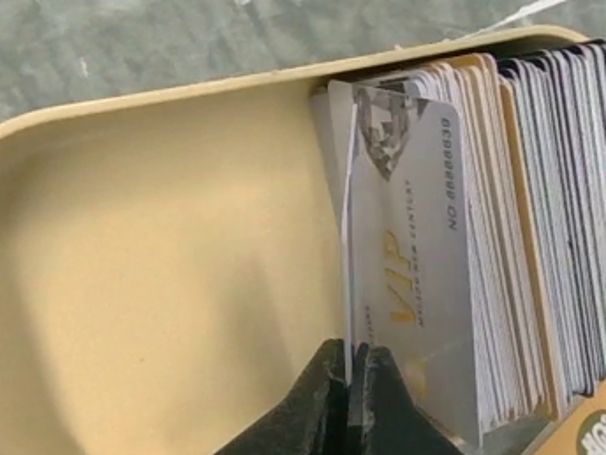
Q1. Looking at this photo, what's the depth of the spot at pixel (25,367) (m)? Tell me briefly.
A1. 0.193 meters.

Q2. Quick one: depth of the spot at pixel (259,436) (m)? Tell me briefly.
A2. The spot at pixel (259,436) sits about 0.095 meters away.

Q3. I'd like the distance from the camera to the spot at pixel (286,371). Give it in m. Tell me briefly.
A3. Roughly 0.217 meters.

Q4. Compare the depth of the spot at pixel (497,196) and the spot at pixel (180,18). Which is farther? Tell me briefly.
A4. Farther: the spot at pixel (180,18)

Q5. what is distance of the spot at pixel (303,76) to the camera
Give it in m. Tell me briefly.
A5. Somewhere near 0.206 meters.

